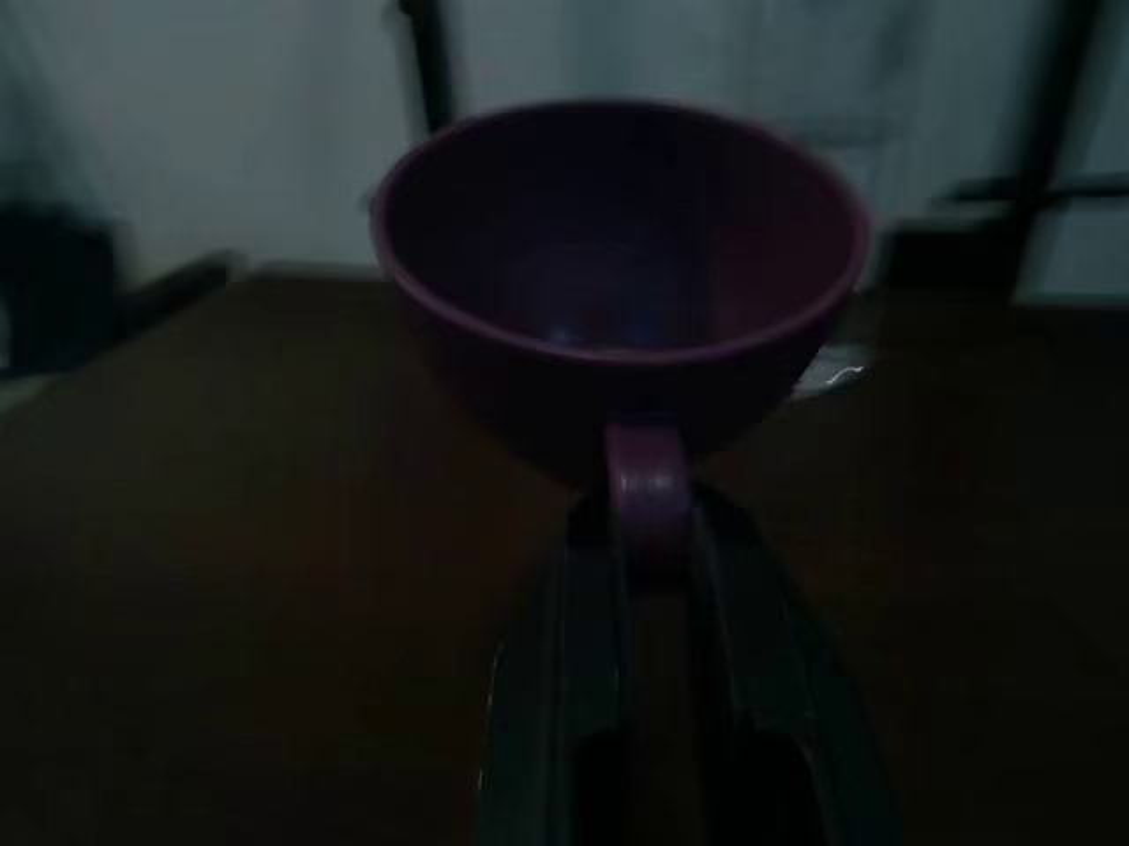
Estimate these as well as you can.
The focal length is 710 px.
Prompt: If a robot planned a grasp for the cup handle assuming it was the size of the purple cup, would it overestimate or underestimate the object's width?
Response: overestimate

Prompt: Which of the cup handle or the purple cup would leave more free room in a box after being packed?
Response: the cup handle

